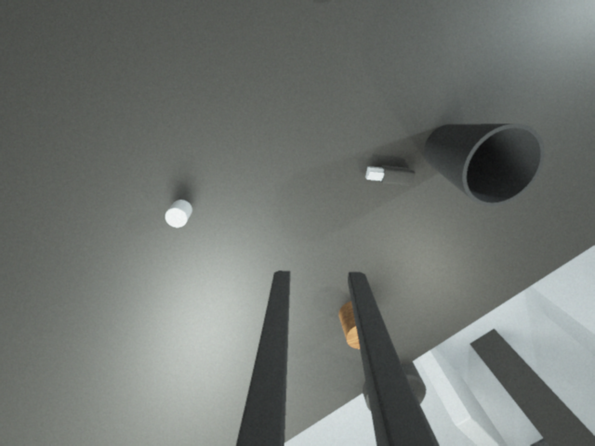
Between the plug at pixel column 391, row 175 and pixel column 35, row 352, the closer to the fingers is the plug at pixel column 391, row 175.
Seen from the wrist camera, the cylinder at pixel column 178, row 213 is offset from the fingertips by twelve centimetres to the left.
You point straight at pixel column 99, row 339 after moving twenty-five centimetres to the left and twenty-three centimetres down.
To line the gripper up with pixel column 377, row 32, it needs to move six centimetres to the right.
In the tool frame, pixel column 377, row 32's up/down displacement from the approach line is nine centimetres up.
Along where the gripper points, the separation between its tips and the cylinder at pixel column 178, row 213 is sixteen centimetres.
